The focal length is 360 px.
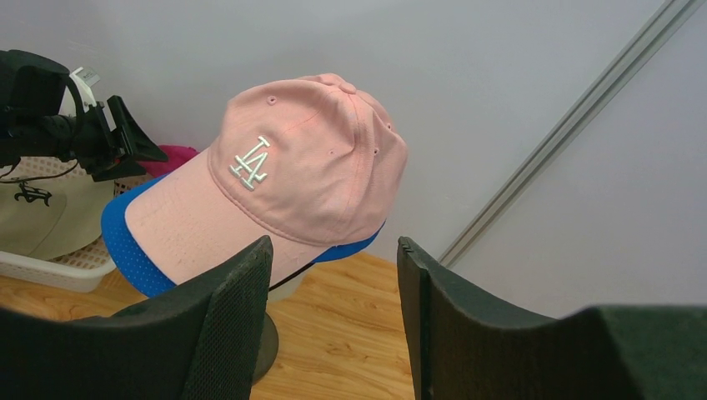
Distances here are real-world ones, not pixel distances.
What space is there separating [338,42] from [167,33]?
0.292 metres

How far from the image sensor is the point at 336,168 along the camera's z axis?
29.5cm

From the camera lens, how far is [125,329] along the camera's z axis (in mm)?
51

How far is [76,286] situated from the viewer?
529mm

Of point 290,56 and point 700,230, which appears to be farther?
point 290,56

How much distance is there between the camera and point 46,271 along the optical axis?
46.5cm

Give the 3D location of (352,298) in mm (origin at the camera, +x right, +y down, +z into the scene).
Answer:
(5, 218, 775)

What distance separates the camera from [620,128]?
1.859 ft

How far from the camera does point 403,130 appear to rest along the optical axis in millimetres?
700

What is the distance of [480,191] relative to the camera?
2.537 ft

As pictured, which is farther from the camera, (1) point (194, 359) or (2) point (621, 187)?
(2) point (621, 187)

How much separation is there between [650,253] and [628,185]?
11.2 cm

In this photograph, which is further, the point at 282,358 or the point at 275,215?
the point at 282,358

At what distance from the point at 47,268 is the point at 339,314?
483 millimetres

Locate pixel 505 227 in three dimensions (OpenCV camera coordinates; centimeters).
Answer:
(32.3, 6.2, 74.3)

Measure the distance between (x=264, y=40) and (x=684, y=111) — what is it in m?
0.630

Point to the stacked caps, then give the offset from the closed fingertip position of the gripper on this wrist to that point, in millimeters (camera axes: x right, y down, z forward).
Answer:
[333, 242], offset (-8, 20, 170)

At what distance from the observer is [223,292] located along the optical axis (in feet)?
0.294
